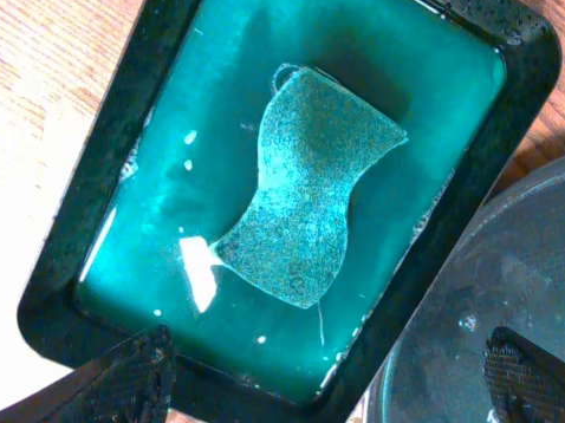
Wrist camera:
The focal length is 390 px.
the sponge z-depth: 22.5 cm.
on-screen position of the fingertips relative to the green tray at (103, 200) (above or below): Below.
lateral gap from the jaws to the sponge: Left 1.5 cm.
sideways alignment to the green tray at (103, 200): Left 12.7 cm.
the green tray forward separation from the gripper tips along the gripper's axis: 12.4 cm.
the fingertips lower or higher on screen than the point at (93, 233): Lower.
